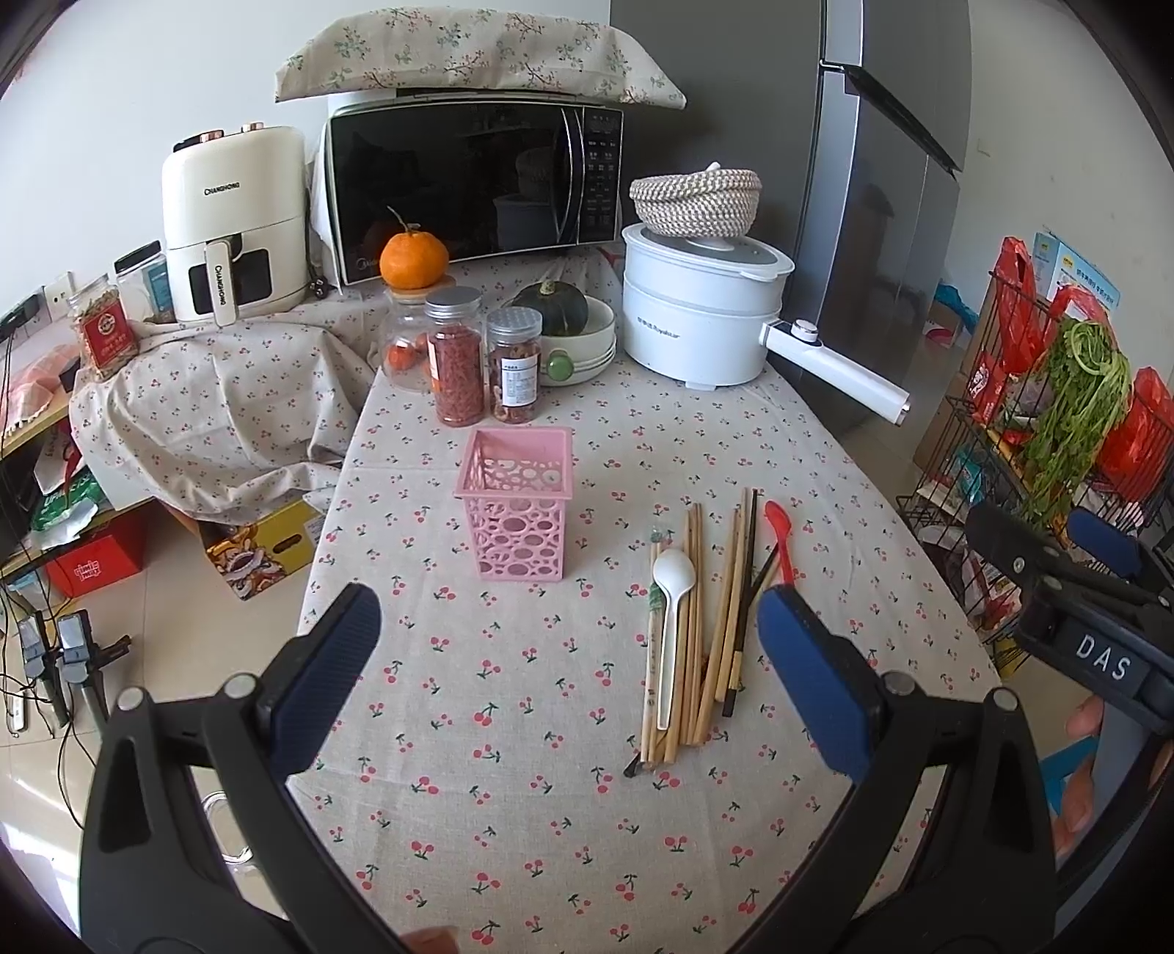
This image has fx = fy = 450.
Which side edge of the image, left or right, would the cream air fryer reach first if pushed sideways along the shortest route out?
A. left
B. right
A
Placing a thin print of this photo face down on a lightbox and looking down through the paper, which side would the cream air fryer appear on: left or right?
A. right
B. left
A
